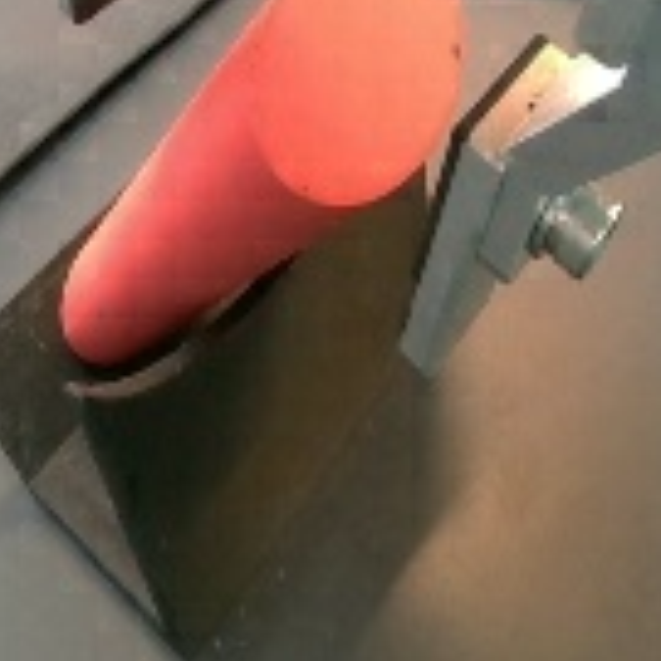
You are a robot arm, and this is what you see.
### Could you estimate how far the surface at (x=643, y=139) is from the camera?
0.101 metres

### Can you tell if the surface at (x=389, y=266) is more than 0.1 metres away from the camera?
yes

### how about the surface at (x=374, y=325), is it farther than 0.1 metres from the camera
yes

### So how far away from us is the surface at (x=315, y=354) in this picture?
0.212 metres

### Find the depth of the surface at (x=604, y=389).
0.231 metres

### What is the distance between the camera and the surface at (x=599, y=648)?
0.189 metres

